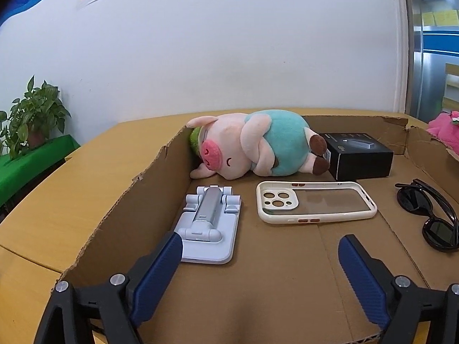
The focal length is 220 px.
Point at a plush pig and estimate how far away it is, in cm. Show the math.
Position in the image: (273, 142)
Edges: (255, 112), (259, 175)
Size in pixels = sqrt((259 - 255)**2 + (175 - 112)**2) = 63 px
Actual size ~ 8.8 cm
Distance = focal length * actual size / size in pixels = 220 * 8.8 / 63 = 30.7 cm
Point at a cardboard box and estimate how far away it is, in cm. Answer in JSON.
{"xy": [283, 305], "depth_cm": 15.1}
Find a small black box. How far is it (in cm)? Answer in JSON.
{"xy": [356, 156], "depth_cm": 29.9}
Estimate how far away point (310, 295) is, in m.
0.157
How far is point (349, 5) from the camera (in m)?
0.664
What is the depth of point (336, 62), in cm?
79.1
